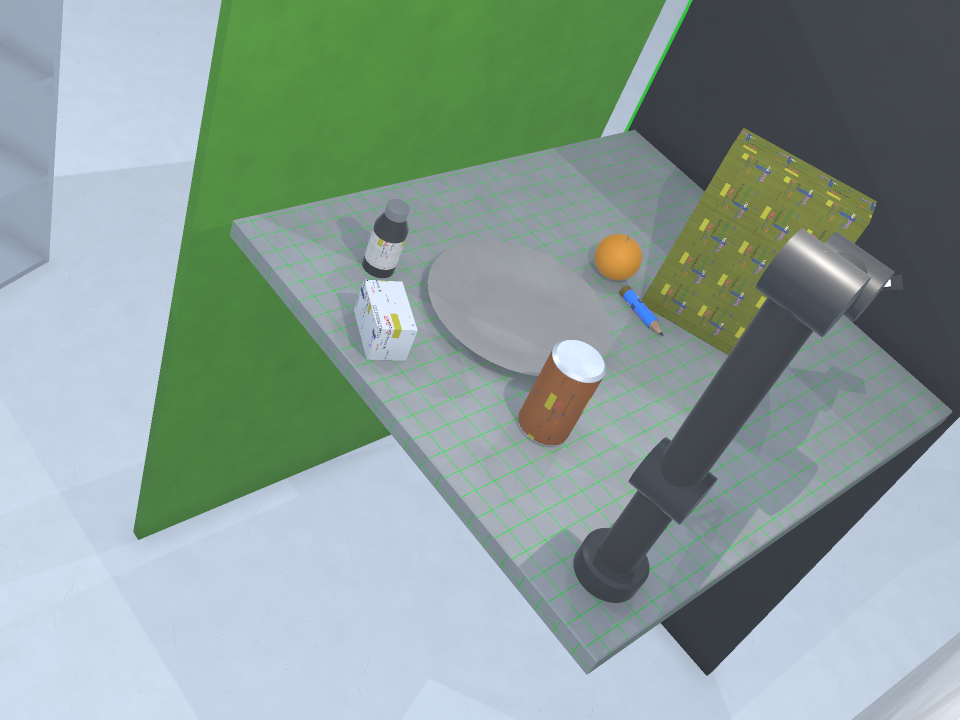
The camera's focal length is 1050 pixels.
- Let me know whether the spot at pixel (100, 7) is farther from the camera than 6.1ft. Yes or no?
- yes
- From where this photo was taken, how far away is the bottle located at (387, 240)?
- 4.3ft
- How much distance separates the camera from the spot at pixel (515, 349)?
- 4.4ft
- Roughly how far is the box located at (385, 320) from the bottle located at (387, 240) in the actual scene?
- 0.5ft
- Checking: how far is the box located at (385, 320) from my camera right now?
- 4.0ft
